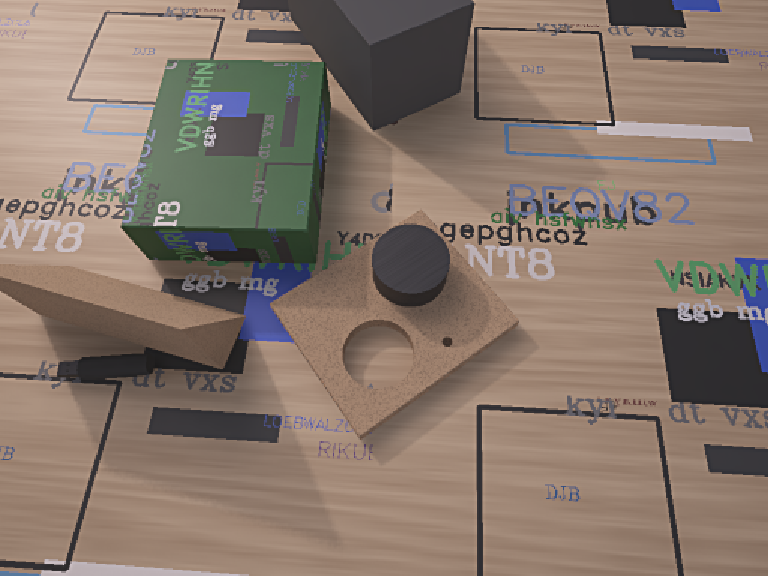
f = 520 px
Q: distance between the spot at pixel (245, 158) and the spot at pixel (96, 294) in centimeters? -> 11
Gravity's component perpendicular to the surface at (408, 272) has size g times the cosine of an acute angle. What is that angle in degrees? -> 0
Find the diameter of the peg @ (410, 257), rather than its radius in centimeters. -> 4
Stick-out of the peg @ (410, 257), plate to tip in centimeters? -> 2
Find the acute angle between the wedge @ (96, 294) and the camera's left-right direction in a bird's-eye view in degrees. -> 17
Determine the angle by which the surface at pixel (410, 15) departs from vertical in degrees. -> 90
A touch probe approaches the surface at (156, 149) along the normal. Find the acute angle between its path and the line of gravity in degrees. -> 0
